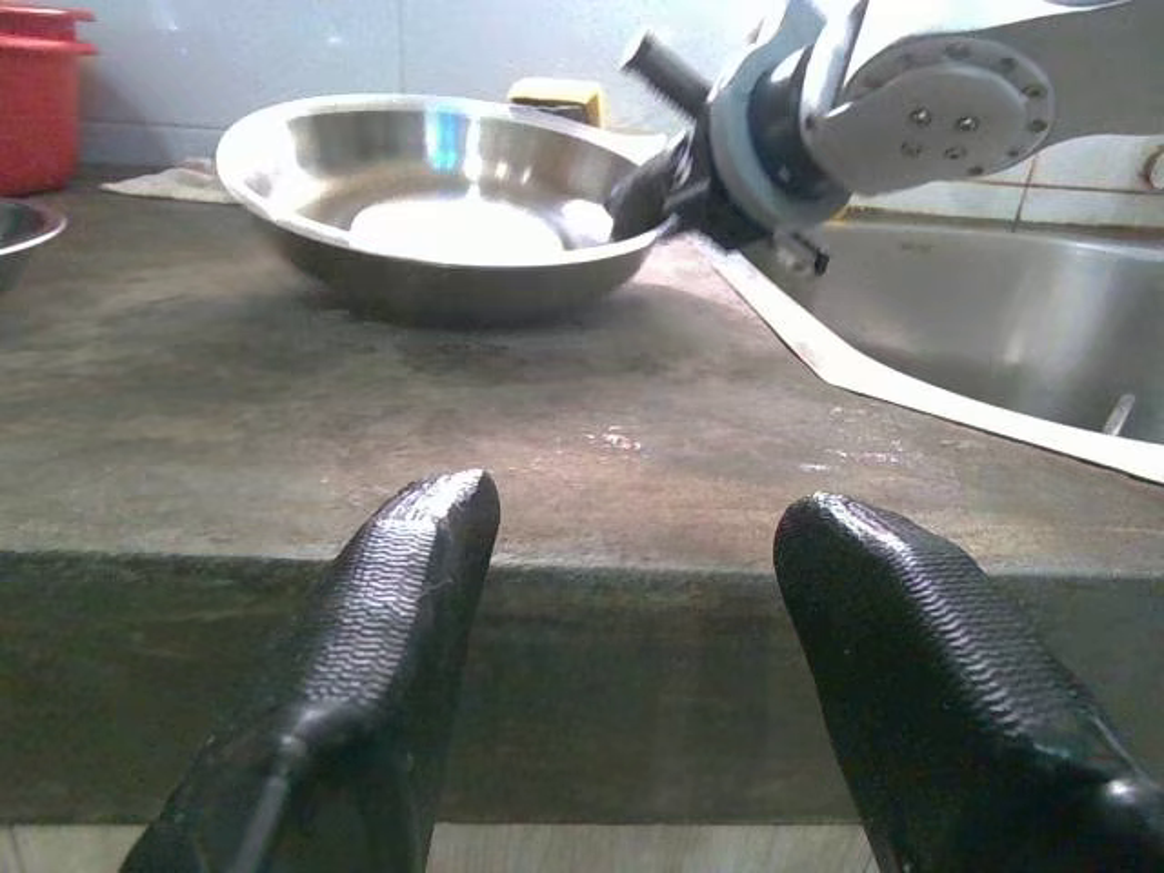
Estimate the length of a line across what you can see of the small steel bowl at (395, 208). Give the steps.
True span ≈ 15.2 cm
Endpoints: (240, 201), (611, 219)
Apparent span = √((611 − 240)² + (219 − 201)²) = 371 px
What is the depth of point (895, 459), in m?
0.196
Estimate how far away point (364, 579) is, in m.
0.070
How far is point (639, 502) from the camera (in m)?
0.165
